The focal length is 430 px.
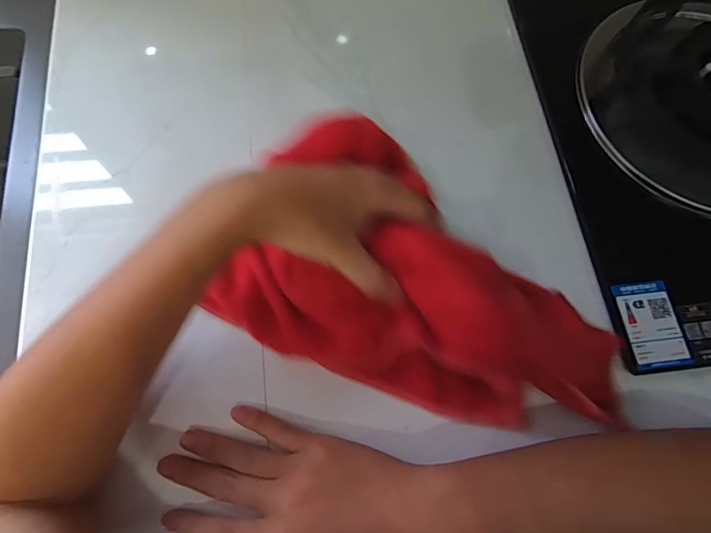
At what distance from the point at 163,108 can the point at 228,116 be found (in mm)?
58

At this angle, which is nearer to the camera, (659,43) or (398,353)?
(398,353)

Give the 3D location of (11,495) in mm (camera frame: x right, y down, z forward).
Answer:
(-172, 115, 207)

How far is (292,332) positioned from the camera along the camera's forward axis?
0.30 meters

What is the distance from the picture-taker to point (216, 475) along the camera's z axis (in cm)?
27.6

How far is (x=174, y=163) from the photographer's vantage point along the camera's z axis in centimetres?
35.9

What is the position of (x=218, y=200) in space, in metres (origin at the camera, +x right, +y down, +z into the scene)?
(-0.077, -0.037, 0.237)

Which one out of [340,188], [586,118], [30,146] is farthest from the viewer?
[586,118]

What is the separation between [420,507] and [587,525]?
3.76 inches

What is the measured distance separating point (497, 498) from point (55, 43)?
1.697 feet

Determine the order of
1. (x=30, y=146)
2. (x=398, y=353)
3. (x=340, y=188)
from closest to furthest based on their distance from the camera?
(x=340, y=188), (x=398, y=353), (x=30, y=146)

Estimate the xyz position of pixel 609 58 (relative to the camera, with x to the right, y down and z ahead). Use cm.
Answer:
(23.4, -19.3, 41.3)

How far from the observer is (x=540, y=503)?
0.843ft

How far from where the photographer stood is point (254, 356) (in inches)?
12.51

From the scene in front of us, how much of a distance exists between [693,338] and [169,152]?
17.61 inches

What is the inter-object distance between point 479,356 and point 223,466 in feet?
0.60

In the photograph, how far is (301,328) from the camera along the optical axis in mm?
298

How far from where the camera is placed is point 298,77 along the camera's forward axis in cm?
39.5

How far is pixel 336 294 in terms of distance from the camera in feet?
0.97

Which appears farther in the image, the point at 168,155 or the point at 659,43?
the point at 659,43

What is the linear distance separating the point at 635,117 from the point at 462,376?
0.967 ft

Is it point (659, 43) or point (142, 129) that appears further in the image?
point (659, 43)

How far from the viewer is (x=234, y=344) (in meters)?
0.32
